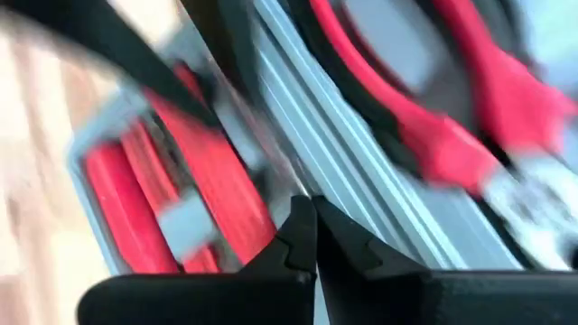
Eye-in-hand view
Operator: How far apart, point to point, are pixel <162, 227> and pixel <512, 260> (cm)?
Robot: approximately 13.7 cm
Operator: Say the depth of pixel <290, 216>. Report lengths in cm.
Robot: approximately 8.7 cm
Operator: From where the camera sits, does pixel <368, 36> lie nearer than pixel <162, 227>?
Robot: yep
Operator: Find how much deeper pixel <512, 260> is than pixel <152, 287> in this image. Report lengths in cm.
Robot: approximately 6.2 cm
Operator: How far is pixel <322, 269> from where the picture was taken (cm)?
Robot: approximately 8.7 cm
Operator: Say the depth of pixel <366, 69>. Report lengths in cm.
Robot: approximately 10.5 cm
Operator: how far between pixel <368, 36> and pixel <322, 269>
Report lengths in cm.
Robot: approximately 8.5 cm
